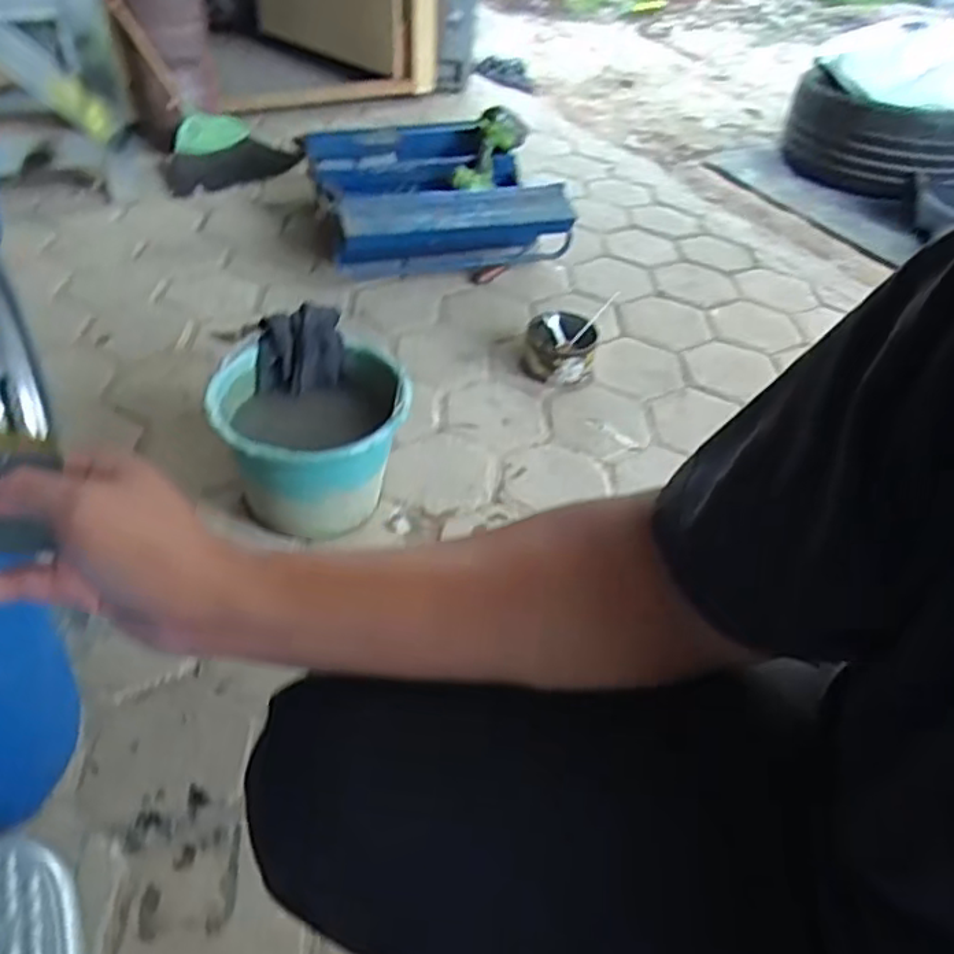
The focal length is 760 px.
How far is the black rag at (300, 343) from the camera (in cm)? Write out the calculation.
Opposite edges: (303, 303), (302, 393)
Real size ~ 14.5 cm
Size in the image = sqrt((303 - 302)**2 + (393 - 303)**2) = 90 px
Distance = focal length * real size / size in the image = 760 * 14.5 / 90 = 122.4 cm
